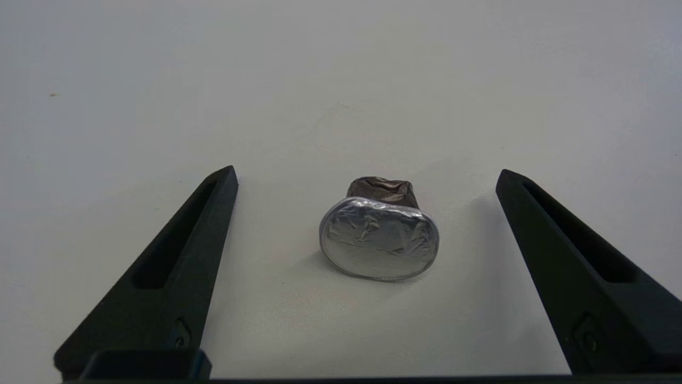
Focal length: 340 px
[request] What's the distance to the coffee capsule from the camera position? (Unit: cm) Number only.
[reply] 10.2
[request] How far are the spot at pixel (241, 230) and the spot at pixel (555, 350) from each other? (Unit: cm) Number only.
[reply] 11.5
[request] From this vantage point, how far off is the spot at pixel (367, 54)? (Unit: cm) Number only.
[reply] 16.4
